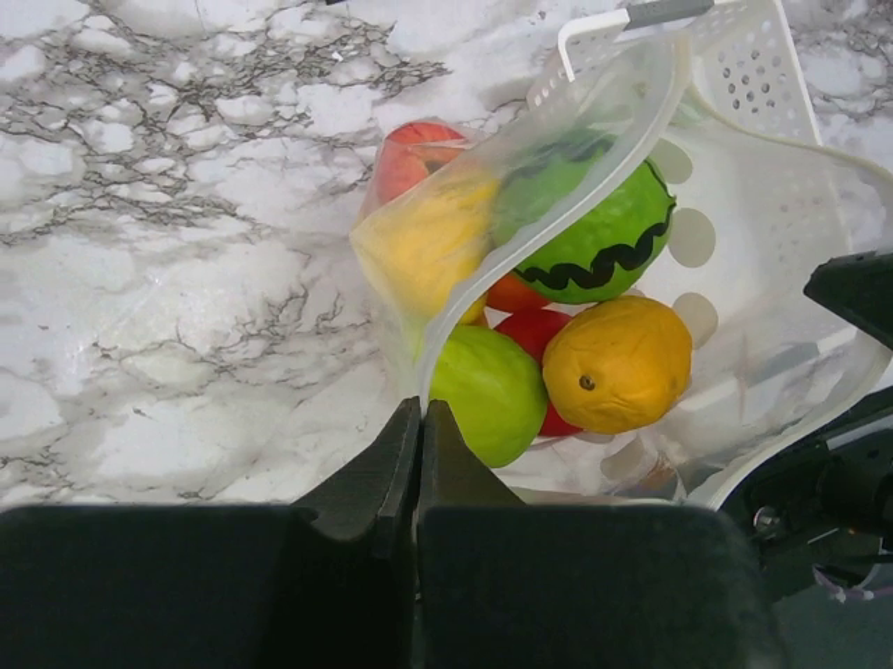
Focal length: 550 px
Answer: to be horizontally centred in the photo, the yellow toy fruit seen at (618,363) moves left.
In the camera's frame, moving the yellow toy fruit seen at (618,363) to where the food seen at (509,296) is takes 4.1 centimeters to the left, 3.0 centimeters up and 3.1 centimeters forward.
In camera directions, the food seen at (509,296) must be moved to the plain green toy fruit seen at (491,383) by 1.0 centimeters to the left, 3.9 centimeters down and 2.1 centimeters back.
